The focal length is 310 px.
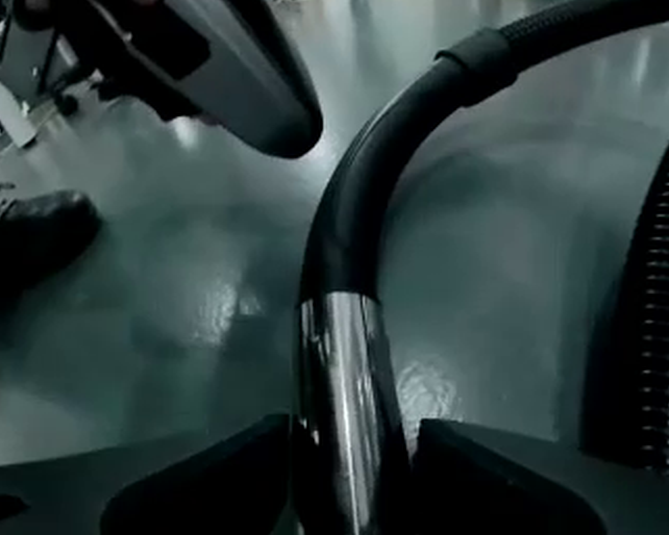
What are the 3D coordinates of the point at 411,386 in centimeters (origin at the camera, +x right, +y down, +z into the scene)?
(3.7, 5.8, 14.4)

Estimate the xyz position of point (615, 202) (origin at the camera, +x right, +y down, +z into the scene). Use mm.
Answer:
(215, -50, 189)

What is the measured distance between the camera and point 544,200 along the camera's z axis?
0.204 m

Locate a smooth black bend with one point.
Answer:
(378, 165)

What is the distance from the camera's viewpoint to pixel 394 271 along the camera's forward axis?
0.617ft

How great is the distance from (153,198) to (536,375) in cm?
35.6

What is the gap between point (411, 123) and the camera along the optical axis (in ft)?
0.617

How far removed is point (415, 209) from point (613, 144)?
229mm

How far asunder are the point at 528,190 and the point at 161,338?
28.2 cm

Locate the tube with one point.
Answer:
[347,373]

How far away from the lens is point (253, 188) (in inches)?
10.78

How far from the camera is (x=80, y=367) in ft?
0.610

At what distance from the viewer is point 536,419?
12.0 cm

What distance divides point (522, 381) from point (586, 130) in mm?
286

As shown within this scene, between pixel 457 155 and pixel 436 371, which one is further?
pixel 457 155

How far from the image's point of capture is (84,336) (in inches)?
7.99

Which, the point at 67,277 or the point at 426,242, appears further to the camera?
the point at 67,277

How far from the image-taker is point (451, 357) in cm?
14.9

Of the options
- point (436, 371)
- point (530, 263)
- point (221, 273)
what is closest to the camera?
point (436, 371)
